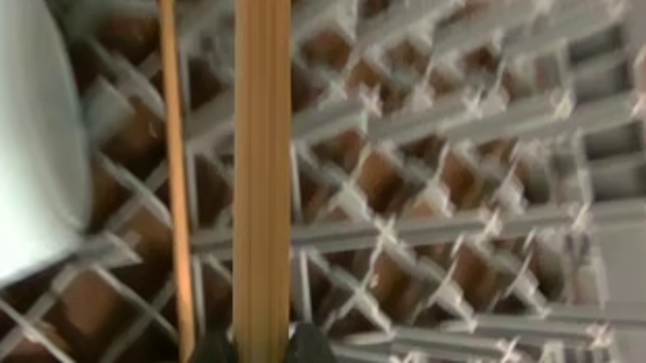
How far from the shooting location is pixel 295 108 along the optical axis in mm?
353

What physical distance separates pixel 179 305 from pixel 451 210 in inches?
6.44

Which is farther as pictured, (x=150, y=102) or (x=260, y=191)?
(x=150, y=102)

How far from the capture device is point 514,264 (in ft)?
1.30

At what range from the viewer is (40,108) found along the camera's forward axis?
0.614ft

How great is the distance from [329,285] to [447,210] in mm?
83

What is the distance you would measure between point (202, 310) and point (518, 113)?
0.18 metres

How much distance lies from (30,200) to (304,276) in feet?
0.57

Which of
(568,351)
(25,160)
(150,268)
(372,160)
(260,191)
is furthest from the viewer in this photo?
(568,351)

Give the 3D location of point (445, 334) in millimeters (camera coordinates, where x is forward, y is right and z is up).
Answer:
(339, 57, -73)

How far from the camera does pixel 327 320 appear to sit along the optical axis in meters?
0.34

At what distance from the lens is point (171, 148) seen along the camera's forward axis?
309 mm

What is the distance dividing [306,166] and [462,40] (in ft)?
0.40

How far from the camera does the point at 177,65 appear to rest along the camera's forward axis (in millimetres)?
318

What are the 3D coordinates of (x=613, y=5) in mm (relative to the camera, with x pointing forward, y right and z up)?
(414, 170, 105)

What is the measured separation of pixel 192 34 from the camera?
322 mm

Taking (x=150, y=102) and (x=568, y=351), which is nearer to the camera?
(x=150, y=102)

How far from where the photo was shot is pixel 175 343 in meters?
0.30

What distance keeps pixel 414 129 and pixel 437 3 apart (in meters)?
0.06

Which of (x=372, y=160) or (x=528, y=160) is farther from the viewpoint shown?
(x=528, y=160)

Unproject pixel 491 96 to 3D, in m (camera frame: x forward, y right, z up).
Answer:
(0.404, 0.096, 0.050)

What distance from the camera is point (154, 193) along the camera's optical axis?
1.019 ft

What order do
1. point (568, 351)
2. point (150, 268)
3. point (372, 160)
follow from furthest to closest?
point (568, 351) → point (372, 160) → point (150, 268)
